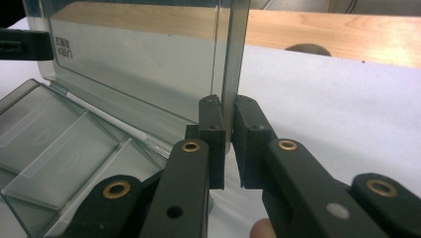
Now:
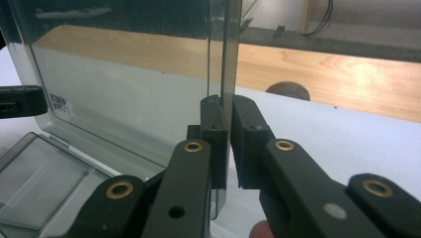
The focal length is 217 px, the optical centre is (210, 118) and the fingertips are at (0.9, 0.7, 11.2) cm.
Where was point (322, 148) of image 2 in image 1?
[346, 103]
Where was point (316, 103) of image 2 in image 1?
[339, 58]
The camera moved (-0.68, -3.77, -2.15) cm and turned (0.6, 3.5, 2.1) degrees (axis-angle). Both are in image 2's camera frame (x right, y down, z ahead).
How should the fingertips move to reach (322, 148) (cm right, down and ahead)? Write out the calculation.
Same point in image 1: (346, 103)
Lens distortion: small
With the camera's turn undone = (346, 103) rotated by (-0.6, -3.5, -2.1) degrees = (328, 101)
Disparity in y = 101 - 148 = -47 px
Pixels from centre = 101 - 118 = -17 px
Depth = (focal length * move down - pixels from centre * move ahead) / disparity = (217 * (-3.77) - (-17) * (-2.15)) / (-47) = (-818.09 - 36.55) / (-47) = -854.64 / (-47) = 18.2 cm
Right of the camera = (x - centre x) * depth / focal length = (322 - 210) * 18.2 / 217 = 9.4 cm
Down from the camera = (y - centre y) * depth / focal length = (148 - 118) * 18.2 / 217 = 2.5 cm
From the fingertips = (right, down, depth) - fingertips = (9.4, 2.5, 18.2) - (0.9, 0.7, 11.2) = (8.5, 1.8, 7.0) cm
Would closing now pinch that exact spot? no
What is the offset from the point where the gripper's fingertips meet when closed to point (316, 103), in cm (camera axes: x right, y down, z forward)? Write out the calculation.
Same point in image 1: (339, 58)
Lens distortion: small
With the camera's turn undone = (339, 58) rotated by (-0.6, -3.5, -2.1) degrees = (319, 58)
Disparity in y = 58 - 103 = -45 px
Pixels from centre = 58 - 118 = -60 px
Depth = (focal length * move down - pixels from centre * move ahead) / disparity = (217 * (-3.77) - (-60) * (-2.15)) / (-45) = (-818.09 - 129) / (-45) = -947.09 / (-45) = 21.0 cm
Right of the camera = (x - centre x) * depth / focal length = (316 - 210) * 21.0 / 217 = 10.3 cm
Down from the camera = (y - centre y) * depth / focal length = (103 - 118) * 21.0 / 217 = -1.5 cm
From the fingertips = (right, down, depth) - fingertips = (10.3, -1.5, 21.0) - (0.9, 0.7, 11.2) = (9.4, -2.2, 9.8) cm
Would closing now pinch that exact spot? no
